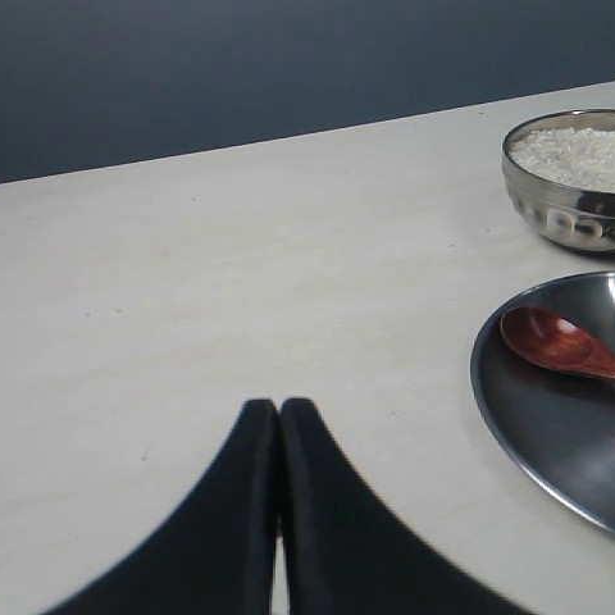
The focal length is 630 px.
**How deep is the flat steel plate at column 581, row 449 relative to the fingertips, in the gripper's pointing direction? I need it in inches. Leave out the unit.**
6.4

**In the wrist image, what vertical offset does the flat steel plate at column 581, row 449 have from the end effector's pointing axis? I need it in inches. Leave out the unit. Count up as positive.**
-4.5

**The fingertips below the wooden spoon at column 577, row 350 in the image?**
Yep.

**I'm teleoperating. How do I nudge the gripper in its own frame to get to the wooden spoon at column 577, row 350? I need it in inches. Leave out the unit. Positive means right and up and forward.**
(6.7, -3.6, 8.6)

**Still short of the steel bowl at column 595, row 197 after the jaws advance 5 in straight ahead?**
Yep.

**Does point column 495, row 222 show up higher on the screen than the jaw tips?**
Yep.

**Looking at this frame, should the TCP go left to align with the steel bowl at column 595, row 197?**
Nope.

